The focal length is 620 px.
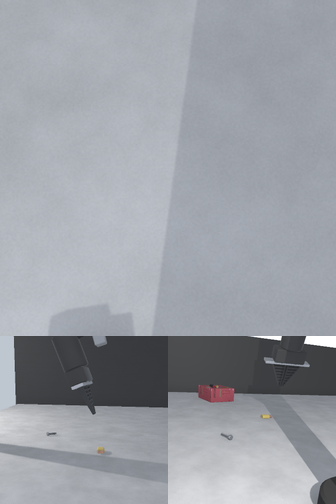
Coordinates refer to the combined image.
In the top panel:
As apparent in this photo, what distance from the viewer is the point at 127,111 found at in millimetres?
255

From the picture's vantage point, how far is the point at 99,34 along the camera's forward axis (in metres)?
0.266

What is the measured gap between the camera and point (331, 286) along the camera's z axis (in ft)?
0.759

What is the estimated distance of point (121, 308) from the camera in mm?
228

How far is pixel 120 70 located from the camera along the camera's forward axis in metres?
0.261

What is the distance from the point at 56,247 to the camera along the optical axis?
0.236 m

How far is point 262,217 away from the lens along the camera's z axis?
0.240 metres

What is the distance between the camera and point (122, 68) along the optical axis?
0.261 meters
